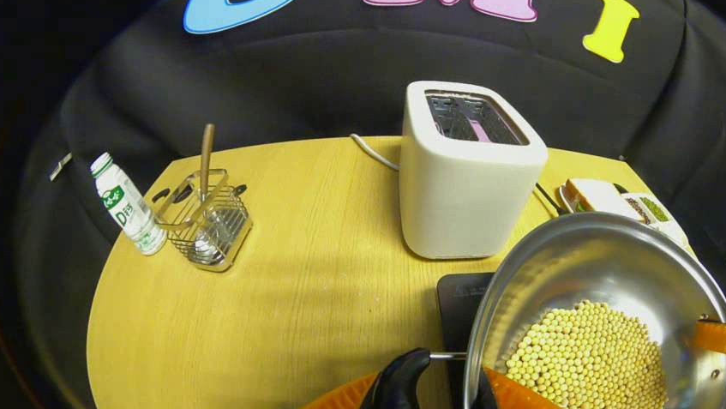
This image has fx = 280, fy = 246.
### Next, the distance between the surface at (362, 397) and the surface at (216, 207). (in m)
0.296 m

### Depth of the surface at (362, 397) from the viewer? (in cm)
8.9 cm

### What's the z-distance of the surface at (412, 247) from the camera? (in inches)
11.4 in

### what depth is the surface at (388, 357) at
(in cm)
21.4 cm

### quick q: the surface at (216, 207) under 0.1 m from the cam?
No

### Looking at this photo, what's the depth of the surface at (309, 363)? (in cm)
21.6 cm

